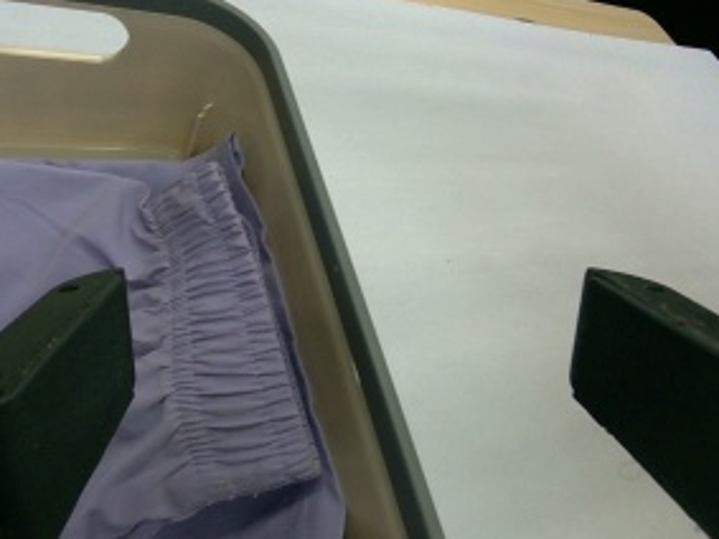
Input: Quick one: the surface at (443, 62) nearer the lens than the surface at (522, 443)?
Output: no
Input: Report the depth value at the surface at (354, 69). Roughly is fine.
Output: 15 in.
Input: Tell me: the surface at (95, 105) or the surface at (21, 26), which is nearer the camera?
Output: Pretty sure it's the surface at (95, 105).
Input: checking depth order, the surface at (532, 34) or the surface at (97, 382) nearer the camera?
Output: It looks like the surface at (97, 382) is nearer.
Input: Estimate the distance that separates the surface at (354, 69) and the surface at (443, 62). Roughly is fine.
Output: Around 4 in, point to point.
